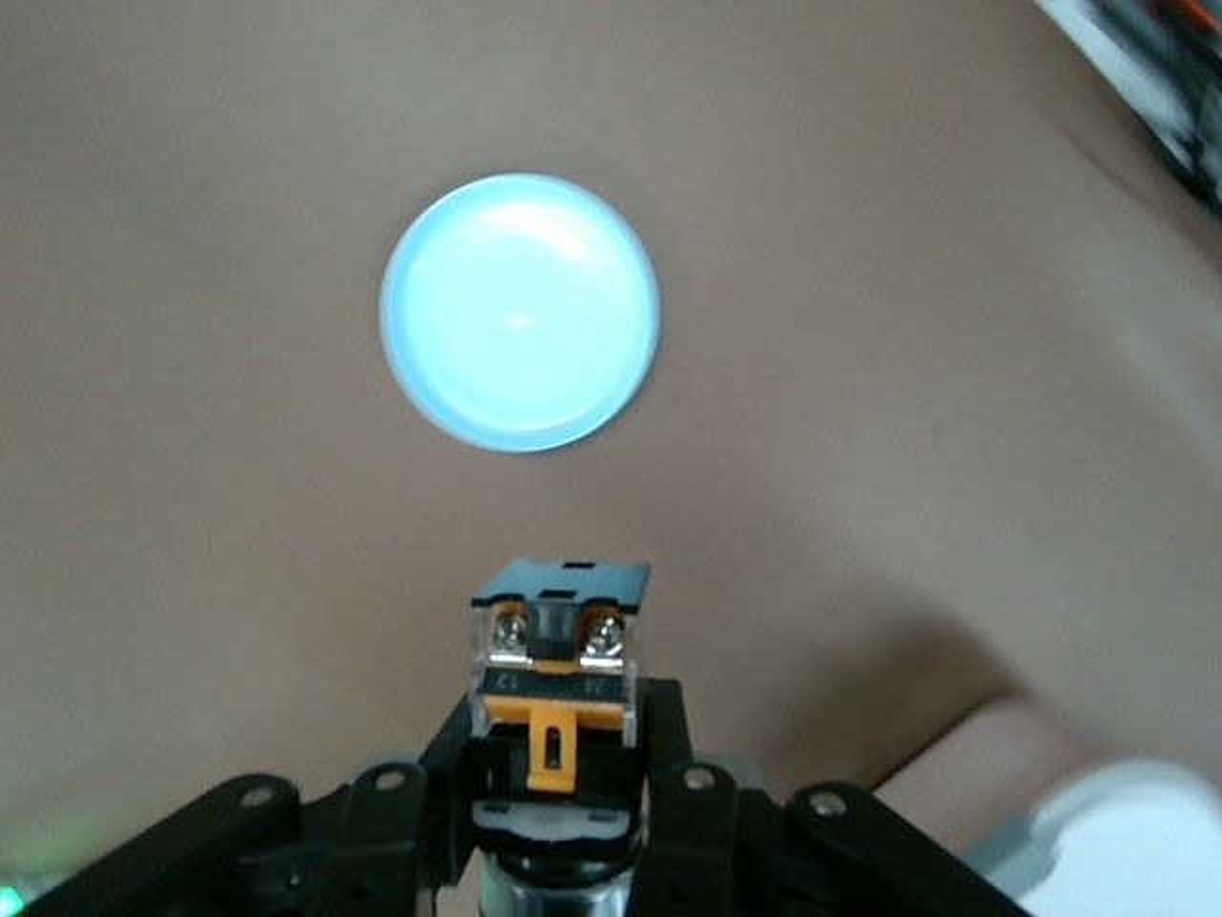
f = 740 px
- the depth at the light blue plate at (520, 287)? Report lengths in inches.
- The depth is 20.3 inches.
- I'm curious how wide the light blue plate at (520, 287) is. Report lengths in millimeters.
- 190 millimeters or so.
